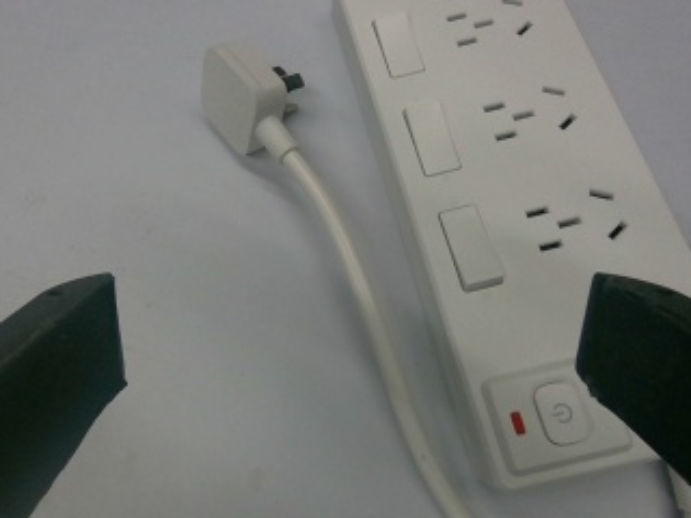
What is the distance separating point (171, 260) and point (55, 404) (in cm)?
12.9

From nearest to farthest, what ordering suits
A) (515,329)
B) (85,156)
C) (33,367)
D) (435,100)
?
(33,367) → (515,329) → (435,100) → (85,156)

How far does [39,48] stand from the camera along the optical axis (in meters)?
0.223

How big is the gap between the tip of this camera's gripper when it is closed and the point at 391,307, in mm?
76

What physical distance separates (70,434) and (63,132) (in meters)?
0.186

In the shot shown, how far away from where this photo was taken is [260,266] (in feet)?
0.624

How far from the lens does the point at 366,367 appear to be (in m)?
0.179

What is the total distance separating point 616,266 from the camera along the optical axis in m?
0.164

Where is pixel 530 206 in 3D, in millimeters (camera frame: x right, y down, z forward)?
(64, -18, 170)

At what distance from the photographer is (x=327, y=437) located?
0.172 m

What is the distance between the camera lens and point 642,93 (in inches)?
8.26

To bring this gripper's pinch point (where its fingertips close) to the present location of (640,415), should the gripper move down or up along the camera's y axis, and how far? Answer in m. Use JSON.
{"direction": "down", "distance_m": 0.020}

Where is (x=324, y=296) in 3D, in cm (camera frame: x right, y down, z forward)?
(-0.9, 1.5, 18.7)

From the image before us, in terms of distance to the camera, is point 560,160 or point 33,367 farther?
point 560,160

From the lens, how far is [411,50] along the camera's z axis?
0.621 feet

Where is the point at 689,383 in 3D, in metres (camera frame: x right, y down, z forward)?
(0.051, 0.019, 0.074)

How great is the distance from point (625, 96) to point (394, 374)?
0.512 ft

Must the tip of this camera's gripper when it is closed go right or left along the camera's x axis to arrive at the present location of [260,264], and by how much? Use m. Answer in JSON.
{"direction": "left", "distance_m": 0.034}

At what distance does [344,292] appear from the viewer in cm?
18.7

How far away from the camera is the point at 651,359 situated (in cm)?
8.0

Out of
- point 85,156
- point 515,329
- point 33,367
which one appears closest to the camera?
point 33,367

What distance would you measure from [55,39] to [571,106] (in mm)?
241

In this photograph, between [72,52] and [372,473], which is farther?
[72,52]

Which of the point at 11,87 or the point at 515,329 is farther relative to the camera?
the point at 11,87

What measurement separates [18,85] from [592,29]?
0.894ft

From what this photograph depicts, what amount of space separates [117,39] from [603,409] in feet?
0.847

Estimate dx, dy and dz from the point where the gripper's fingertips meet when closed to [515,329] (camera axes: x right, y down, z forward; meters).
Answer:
(0.056, 0.016, 0.045)
